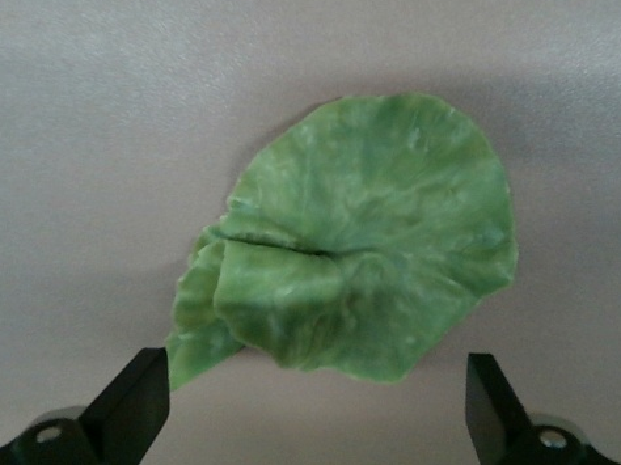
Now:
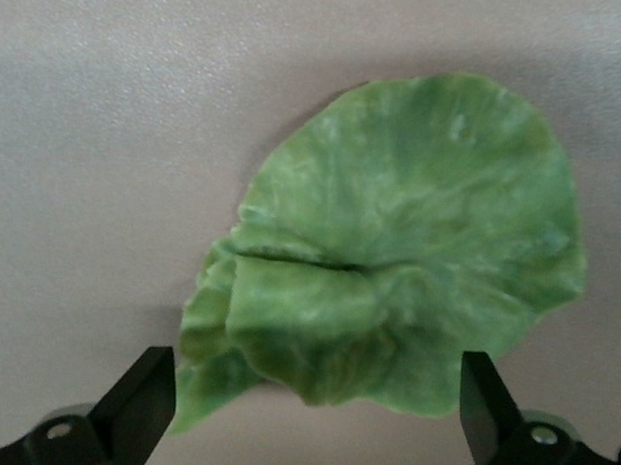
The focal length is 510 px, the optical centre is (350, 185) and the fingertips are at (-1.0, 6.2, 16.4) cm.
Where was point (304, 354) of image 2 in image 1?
[279, 325]
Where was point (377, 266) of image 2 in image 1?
[344, 252]
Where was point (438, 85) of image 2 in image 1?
[399, 103]
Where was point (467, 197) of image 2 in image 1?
[420, 196]
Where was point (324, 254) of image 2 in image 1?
[298, 241]
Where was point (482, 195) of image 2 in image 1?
[433, 196]
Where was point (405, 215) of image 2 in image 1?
[369, 210]
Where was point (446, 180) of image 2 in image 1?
[403, 181]
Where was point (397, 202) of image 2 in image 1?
[362, 199]
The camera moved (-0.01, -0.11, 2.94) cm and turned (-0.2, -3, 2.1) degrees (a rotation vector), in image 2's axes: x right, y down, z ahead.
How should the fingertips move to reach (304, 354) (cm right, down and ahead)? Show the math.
Match in image 1: (279, 325)
Lens distortion: small
With the camera's turn undone = (279, 325) rotated by (0.2, 3, -2.1) degrees = (311, 324)
Parallax in y = 324 - 354 = -30 px
Pixels from centre = 324 - 185 = 139 px
Depth = (focal length * move down - pixels from centre * move ahead) / parallax = (510 * (-0.11) - 139 * 2.94) / (-30) = (-56.1 - 408.66) / (-30) = -464.76 / (-30) = 15.5 cm
Right of the camera = (x - centre x) * depth / focal length = (304 - 350) * 15.5 / 510 = -1.4 cm
Down from the camera = (y - centre y) * depth / focal length = (354 - 185) * 15.5 / 510 = 5.1 cm
Offset = (right, down, depth) - fingertips = (-1.4, 5.1, 15.5) - (-1.0, 6.2, 16.4) = (-0.4, -1.1, -0.9) cm
Is that point where the fingertips would close? maybe
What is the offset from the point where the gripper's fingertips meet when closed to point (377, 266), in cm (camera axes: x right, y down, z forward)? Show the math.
Match in image 1: (344, 252)
Lens distortion: small
With the camera's turn undone = (344, 252) rotated by (0.2, 3, -2.1) degrees = (373, 250)
Parallax in y = 250 - 266 = -16 px
Pixels from centre = 250 - 185 = 65 px
Depth = (focal length * move down - pixels from centre * move ahead) / parallax = (510 * (-0.11) - 65 * 2.94) / (-16) = (-56.1 - 191.1) / (-16) = -247.2 / (-16) = 15.4 cm
Right of the camera = (x - centre x) * depth / focal length = (377 - 350) * 15.4 / 510 = 0.8 cm
Down from the camera = (y - centre y) * depth / focal length = (266 - 185) * 15.4 / 510 = 2.4 cm
Offset = (right, down, depth) - fingertips = (0.8, 2.4, 15.4) - (-1.0, 6.2, 16.4) = (1.8, -3.8, -1.0) cm
Is that point where the fingertips would close? no
